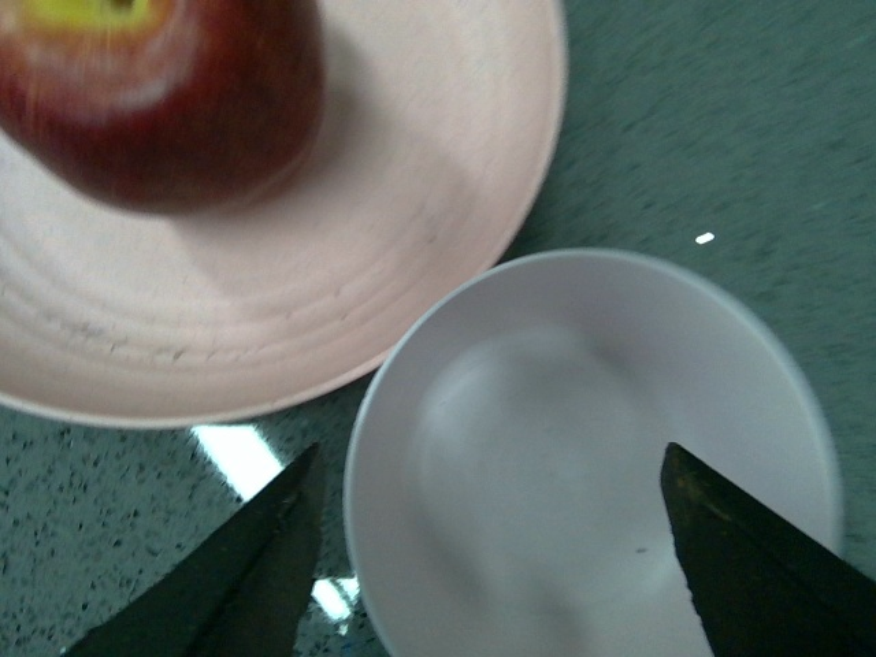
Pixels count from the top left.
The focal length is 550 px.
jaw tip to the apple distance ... 9.9 cm
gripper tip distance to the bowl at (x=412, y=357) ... 3.9 cm
